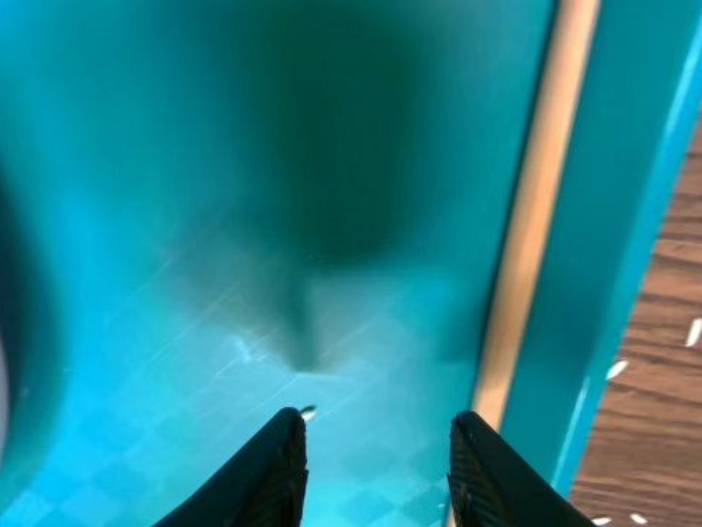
camera-to-pixel (436,68) distance - 8 centimeters.
spatial distance pixel (541,233) to pixel (85,210) - 9 centimeters.
pixel (657,160) distance from lens - 7 centimeters.
